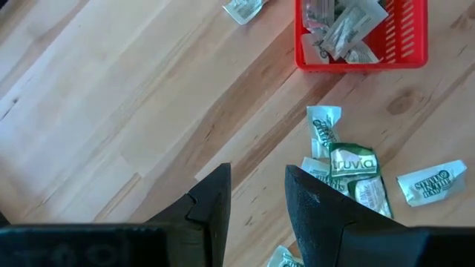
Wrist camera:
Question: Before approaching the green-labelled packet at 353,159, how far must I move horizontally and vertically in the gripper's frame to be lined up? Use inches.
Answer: You'd move 4.4 in right and 2.2 in down.

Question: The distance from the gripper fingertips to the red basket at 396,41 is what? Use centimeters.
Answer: It's 23.4 cm.

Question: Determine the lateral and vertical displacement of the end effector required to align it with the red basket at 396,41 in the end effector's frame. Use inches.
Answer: The gripper should go 5.9 in right and 2.5 in up.

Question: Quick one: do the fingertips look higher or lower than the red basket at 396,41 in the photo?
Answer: The fingertips are lower in the photo.

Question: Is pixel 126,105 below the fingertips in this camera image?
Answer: No.

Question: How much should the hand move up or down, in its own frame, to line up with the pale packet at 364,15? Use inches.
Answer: Move the gripper 3.4 in up.

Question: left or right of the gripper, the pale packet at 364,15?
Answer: Right, I think.

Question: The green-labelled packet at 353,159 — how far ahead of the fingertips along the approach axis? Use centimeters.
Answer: 13.8 cm ahead.

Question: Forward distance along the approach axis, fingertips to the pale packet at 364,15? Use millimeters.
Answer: 166 mm along the approach axis.

